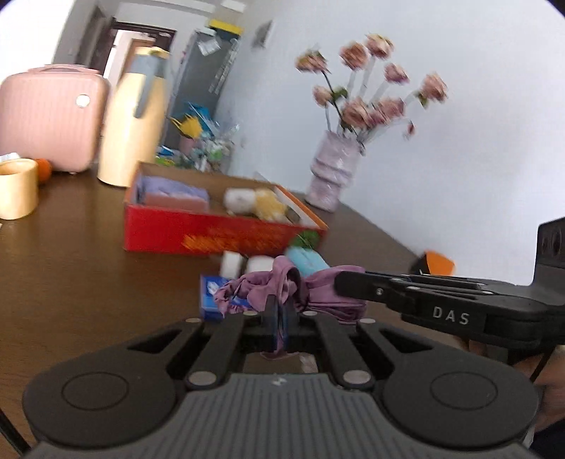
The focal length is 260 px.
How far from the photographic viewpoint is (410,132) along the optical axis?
69.2 cm

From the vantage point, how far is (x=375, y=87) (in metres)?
0.90

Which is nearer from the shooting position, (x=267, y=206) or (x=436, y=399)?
(x=436, y=399)

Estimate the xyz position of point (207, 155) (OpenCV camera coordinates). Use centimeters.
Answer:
(-61.0, -67.4, 207.5)

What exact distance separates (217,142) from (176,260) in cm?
196.2

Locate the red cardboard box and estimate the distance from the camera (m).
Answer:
(212,233), 0.365 m

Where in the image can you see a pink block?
[175, 203]

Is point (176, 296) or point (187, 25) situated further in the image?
point (187, 25)

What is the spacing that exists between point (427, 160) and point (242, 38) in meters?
2.76

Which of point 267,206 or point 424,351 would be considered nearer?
point 424,351

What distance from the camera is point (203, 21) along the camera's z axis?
3215 mm

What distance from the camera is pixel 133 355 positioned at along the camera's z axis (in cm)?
6.2

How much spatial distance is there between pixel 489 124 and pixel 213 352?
838mm

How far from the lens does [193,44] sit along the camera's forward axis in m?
2.28

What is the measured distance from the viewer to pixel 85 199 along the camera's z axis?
0.40 meters

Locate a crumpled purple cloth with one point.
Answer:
[268, 288]

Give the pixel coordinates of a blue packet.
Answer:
(208, 297)

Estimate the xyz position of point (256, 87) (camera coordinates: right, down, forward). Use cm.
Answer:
(-19.7, -120.9, 190.4)

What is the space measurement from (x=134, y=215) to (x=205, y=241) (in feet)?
0.36

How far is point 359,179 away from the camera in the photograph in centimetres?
97.5

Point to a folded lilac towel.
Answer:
(170, 185)

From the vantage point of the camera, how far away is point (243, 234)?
1.273 feet
